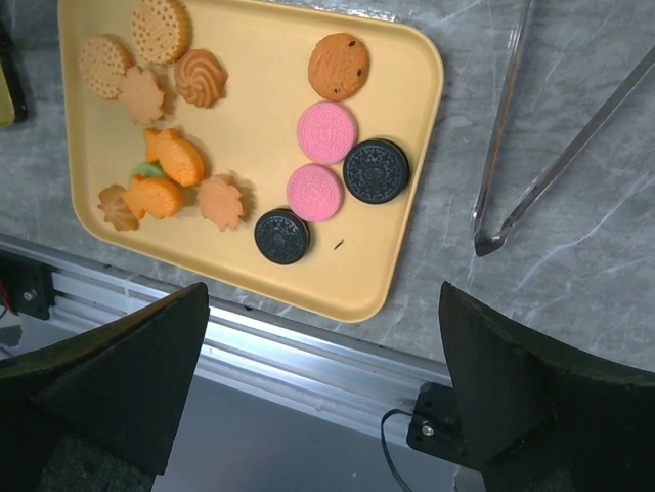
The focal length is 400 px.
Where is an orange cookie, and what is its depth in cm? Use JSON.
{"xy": [340, 62], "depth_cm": 27.0}
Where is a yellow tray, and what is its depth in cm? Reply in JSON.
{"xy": [262, 41], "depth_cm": 28.8}
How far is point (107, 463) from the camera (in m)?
0.087
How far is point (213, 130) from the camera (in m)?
0.322
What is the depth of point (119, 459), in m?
0.091
